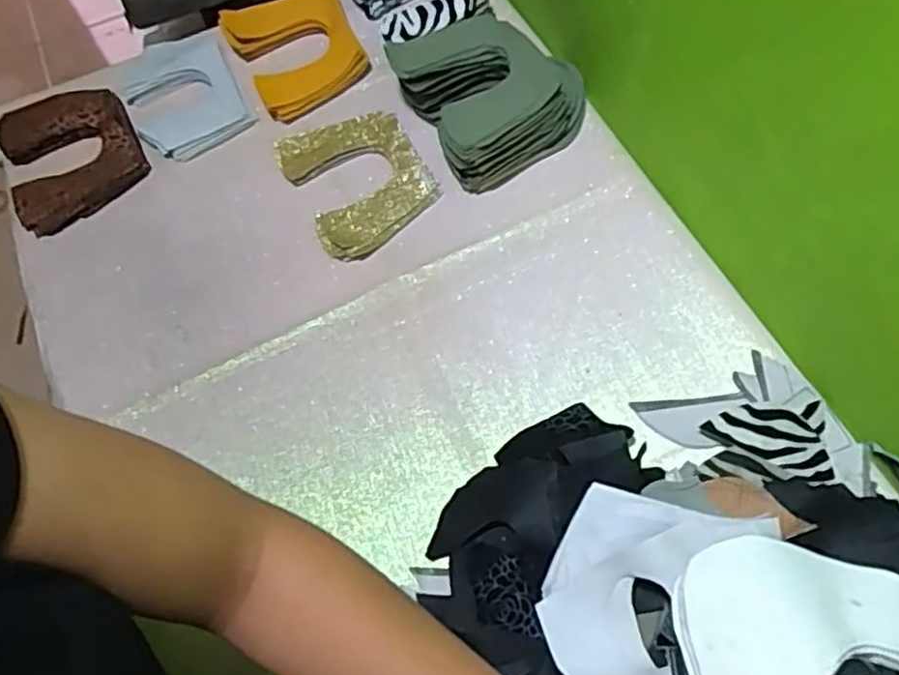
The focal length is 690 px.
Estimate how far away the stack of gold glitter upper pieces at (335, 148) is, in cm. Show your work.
Edges: (295, 133), (364, 259)
Physical size ≈ 14.7 cm
Size in pixels = √((364 − 295)² + (259 − 133)²) = 144 px
Depth = focal length × physical size ÷ size in pixels = 690 × 14.7 ÷ 144 = 70.4 cm
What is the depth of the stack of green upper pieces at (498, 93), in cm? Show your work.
Edges: (453, 24), (537, 163)
Physical size ≈ 16.8 cm
Size in pixels = √((537 − 453)² + (163 − 24)²) = 162 px
Depth = focal length × physical size ÷ size in pixels = 690 × 16.8 ÷ 162 = 71.6 cm
